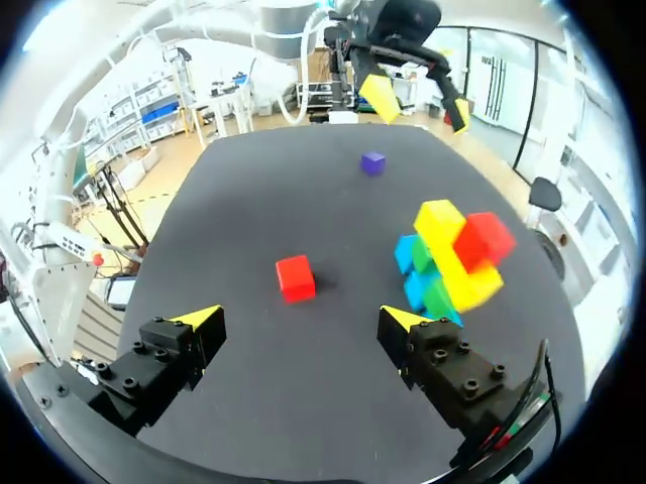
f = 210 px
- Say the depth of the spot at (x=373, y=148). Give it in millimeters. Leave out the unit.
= 435
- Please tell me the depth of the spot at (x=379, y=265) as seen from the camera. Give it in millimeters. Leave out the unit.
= 225
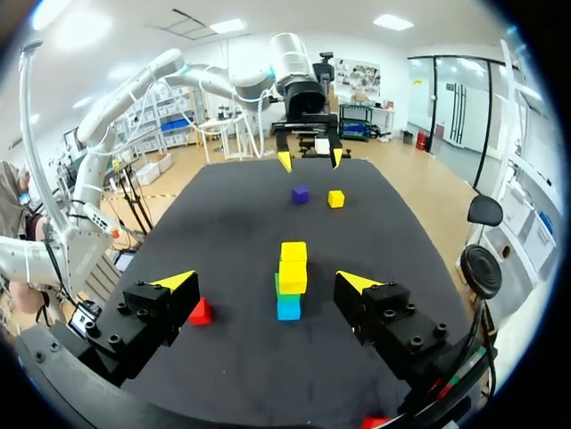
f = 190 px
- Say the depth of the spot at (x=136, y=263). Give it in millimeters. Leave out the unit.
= 324
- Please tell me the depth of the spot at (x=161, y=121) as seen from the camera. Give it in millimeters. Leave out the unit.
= 3776
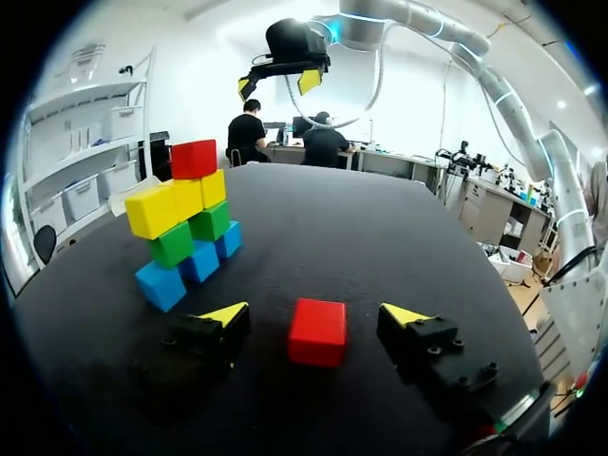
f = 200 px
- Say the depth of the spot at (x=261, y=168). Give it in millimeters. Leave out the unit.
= 655
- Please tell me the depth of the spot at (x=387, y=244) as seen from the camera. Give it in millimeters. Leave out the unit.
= 243
